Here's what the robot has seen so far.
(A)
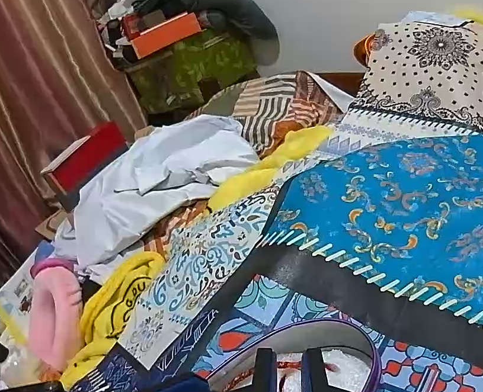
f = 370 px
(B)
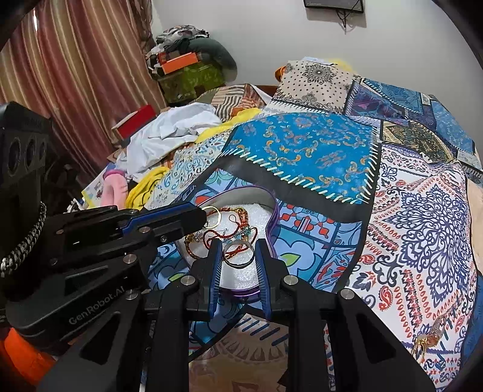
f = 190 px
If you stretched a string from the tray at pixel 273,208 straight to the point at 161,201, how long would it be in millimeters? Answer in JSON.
{"result_mm": 201}
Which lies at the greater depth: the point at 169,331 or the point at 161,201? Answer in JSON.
{"result": "point at 161,201"}
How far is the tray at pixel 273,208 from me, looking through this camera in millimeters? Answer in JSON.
{"result_mm": 164}
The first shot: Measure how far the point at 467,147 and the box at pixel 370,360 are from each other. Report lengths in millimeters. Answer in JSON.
{"result_mm": 257}
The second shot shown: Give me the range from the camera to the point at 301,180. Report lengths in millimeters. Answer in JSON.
{"result_mm": 216}
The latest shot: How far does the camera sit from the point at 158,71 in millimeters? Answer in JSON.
{"result_mm": 1212}
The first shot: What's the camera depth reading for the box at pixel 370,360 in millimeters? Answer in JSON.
{"result_mm": 147}
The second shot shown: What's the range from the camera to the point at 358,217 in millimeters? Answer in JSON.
{"result_mm": 156}
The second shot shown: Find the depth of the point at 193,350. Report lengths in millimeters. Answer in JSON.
{"result_mm": 106}
